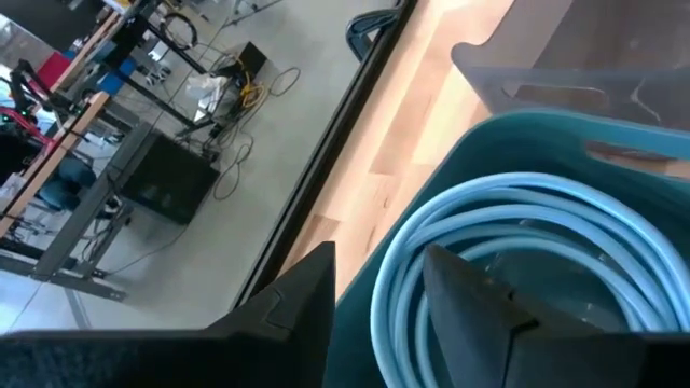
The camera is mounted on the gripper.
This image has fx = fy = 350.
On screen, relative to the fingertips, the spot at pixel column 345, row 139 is higher.
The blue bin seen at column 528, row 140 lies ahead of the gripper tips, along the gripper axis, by 3 inches.
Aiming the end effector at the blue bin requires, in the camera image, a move up.
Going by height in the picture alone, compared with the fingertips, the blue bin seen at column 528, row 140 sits higher.
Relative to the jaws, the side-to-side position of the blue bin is 3 inches right.
